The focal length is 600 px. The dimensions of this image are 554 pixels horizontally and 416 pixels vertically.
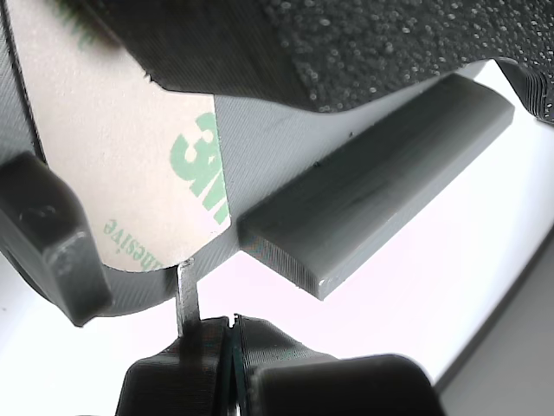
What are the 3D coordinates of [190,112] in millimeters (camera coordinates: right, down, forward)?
(-16, -18, 94)

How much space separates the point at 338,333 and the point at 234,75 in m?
0.276

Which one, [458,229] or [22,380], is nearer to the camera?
[22,380]

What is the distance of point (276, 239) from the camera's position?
114 millimetres

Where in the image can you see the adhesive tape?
(131,165)

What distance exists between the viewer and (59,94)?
0.073 metres

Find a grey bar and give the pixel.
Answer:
(381,178)

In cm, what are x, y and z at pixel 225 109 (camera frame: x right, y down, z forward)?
(-1.1, -1.9, 10.1)

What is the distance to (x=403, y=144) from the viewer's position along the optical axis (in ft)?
0.450

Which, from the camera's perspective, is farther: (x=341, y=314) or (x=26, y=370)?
(x=341, y=314)

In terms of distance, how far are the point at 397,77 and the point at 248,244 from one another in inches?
2.47

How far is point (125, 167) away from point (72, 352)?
0.352 ft

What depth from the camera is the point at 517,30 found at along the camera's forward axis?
0.061 meters

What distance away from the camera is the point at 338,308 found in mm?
310

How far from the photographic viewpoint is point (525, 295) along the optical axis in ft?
2.573

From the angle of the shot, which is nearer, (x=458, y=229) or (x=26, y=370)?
(x=26, y=370)

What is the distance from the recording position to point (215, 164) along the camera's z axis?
0.105m

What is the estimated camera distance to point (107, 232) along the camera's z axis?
0.092 meters
